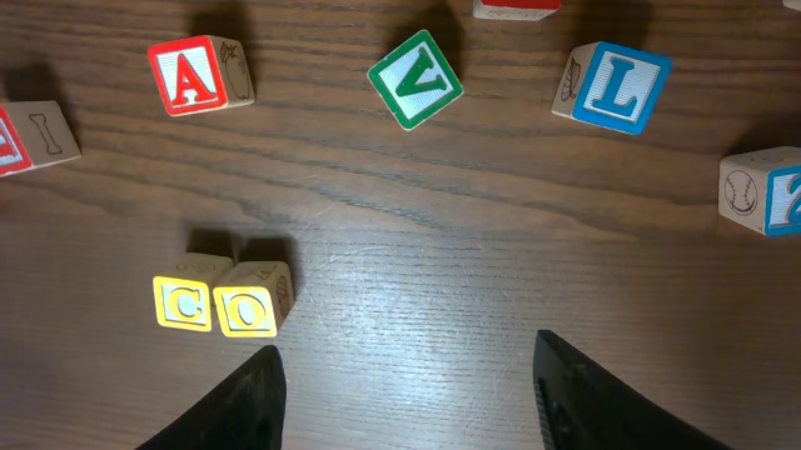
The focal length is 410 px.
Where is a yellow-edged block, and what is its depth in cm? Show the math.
Pixel: (254, 295)
Edge pixels: (214, 299), (293, 299)
Span in pixels = 293 − 214 = 79 px
Real span ≈ 4.1 cm
Distance from the camera = focal length × real span ÷ span in pixels = 410 × 4.1 ÷ 79 = 21.3 cm
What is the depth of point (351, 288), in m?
0.23
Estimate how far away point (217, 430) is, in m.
0.06
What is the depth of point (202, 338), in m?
0.25
